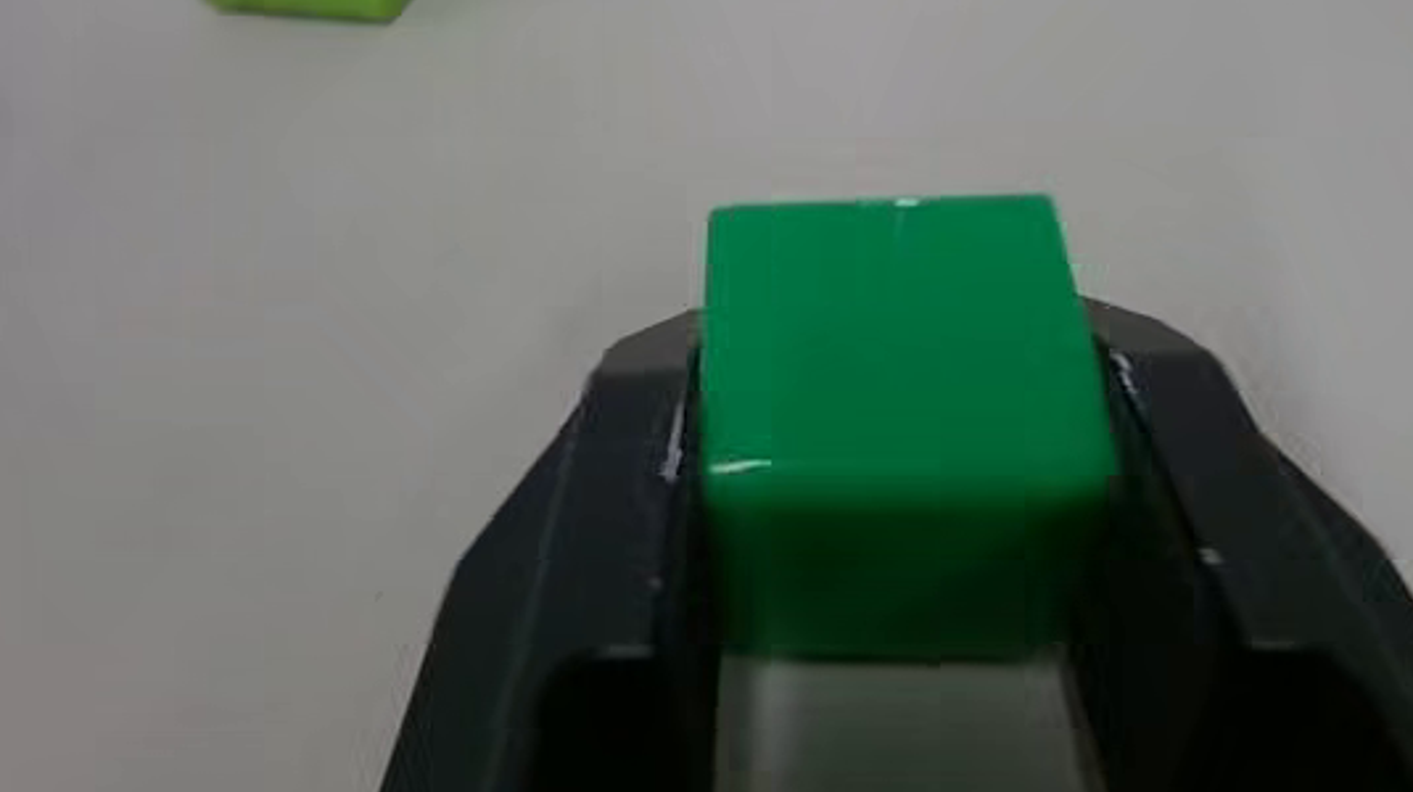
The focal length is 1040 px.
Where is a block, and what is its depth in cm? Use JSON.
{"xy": [909, 463], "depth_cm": 6.7}
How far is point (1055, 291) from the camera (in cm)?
7.7
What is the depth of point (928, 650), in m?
0.080
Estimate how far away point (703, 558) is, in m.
0.067
